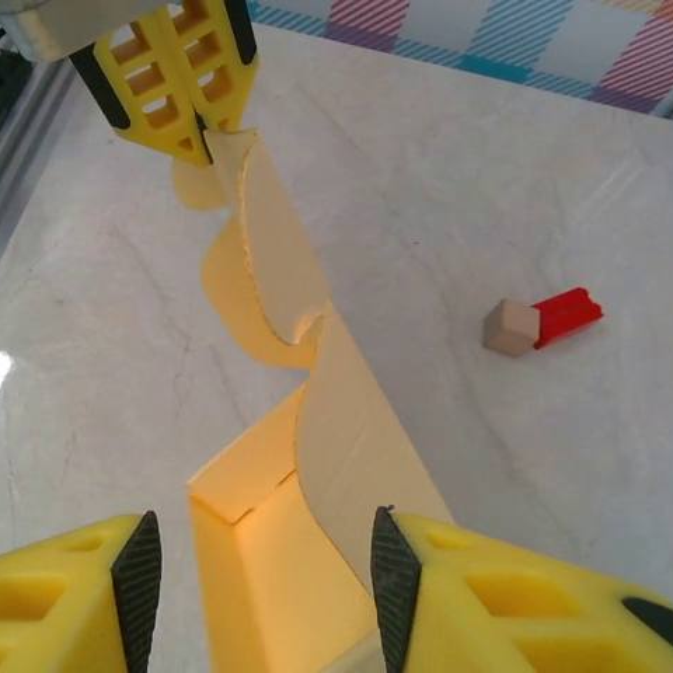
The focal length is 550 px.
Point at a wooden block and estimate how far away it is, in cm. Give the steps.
Position in the image: (512, 323)
Edges: (485, 319), (539, 337)
Span in the image = √((539 − 485)² + (337 − 319)²) = 57 px
Physical span ≈ 4.2 cm
Depth = focal length × physical span / span in the image = 550 × 4.2 / 57 = 40.5 cm
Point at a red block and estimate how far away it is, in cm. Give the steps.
Position in the image: (565, 314)
Edges: (555, 298), (571, 334)
Span in the image = √((571 − 555)² + (334 − 298)²) = 39 px
Physical span ≈ 3.2 cm
Depth = focal length × physical span / span in the image = 550 × 3.2 / 39 = 45.1 cm
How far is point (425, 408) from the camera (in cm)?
40.3
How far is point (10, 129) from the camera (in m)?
0.477
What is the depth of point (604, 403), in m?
0.430
